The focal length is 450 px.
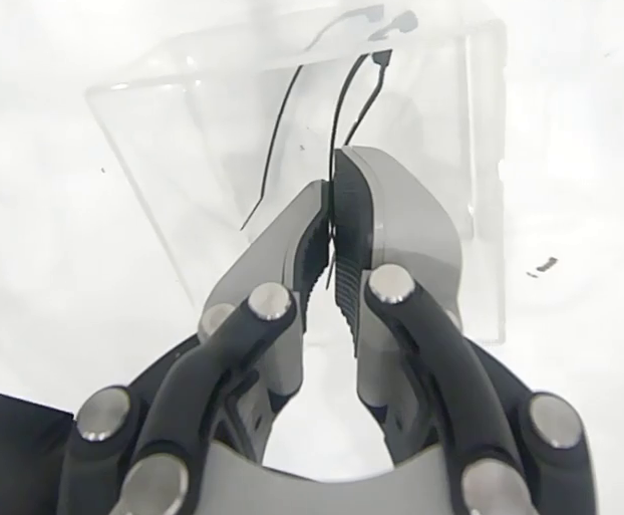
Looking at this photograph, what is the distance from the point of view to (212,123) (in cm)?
15.3

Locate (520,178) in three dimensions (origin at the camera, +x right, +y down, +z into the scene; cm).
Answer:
(7.2, -2.8, 14.7)

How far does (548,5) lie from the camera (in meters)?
0.110

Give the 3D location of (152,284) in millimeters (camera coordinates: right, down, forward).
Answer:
(-73, 10, 217)

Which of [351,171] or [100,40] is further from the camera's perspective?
[100,40]

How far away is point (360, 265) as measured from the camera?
0.325 feet

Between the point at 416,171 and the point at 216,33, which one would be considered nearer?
the point at 216,33

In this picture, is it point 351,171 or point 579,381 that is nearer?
point 351,171

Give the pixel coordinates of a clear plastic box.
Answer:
(484, 162)

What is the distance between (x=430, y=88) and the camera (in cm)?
13.1

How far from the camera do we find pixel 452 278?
3.72 inches

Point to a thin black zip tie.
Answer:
(337, 112)

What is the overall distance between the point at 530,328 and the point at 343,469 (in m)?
0.157

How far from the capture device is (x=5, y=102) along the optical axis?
0.525ft

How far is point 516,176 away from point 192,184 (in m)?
0.119

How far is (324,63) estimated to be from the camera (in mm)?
132

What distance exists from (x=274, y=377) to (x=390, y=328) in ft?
0.077

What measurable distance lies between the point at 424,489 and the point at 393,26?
0.113 meters

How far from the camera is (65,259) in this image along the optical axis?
21.4cm
